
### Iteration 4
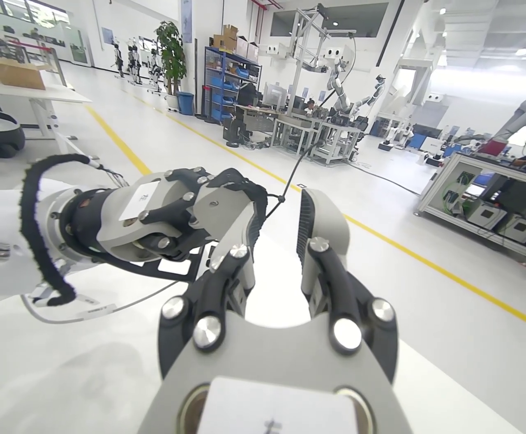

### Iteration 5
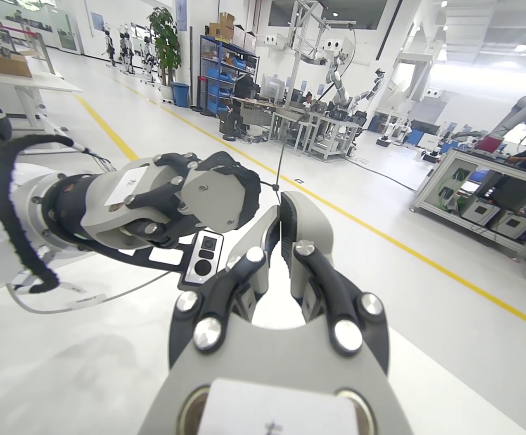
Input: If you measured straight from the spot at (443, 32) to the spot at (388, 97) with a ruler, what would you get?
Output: 1.72 m
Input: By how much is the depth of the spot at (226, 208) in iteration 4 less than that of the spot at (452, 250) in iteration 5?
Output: 1.75 m
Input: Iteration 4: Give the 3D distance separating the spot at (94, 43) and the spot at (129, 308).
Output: 8.07 m
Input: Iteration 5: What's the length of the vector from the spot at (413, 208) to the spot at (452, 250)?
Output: 0.89 m
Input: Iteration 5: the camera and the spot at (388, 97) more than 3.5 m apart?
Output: yes
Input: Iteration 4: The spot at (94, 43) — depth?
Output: 4.98 m
